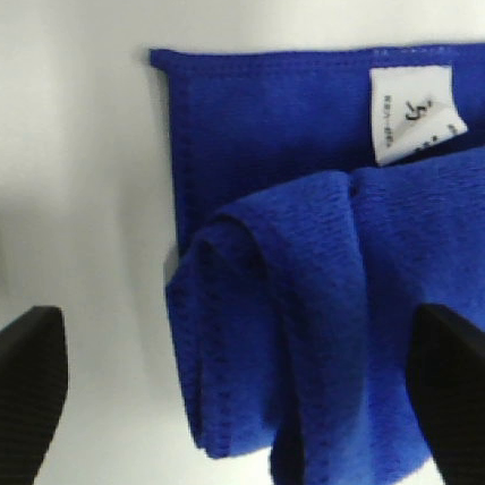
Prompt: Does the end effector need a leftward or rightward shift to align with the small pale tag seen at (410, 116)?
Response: Horizontally, the small pale tag seen at (410, 116) is offset from the gripper to the right.

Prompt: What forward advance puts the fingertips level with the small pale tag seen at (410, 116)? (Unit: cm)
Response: The forward offset of the small pale tag seen at (410, 116) from the gripper's fingertips along the tool axis is 5.9 centimetres.

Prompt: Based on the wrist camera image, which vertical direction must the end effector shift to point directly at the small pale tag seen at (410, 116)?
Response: The gripper, to aim squarely at the small pale tag seen at (410, 116), must move in the image up.

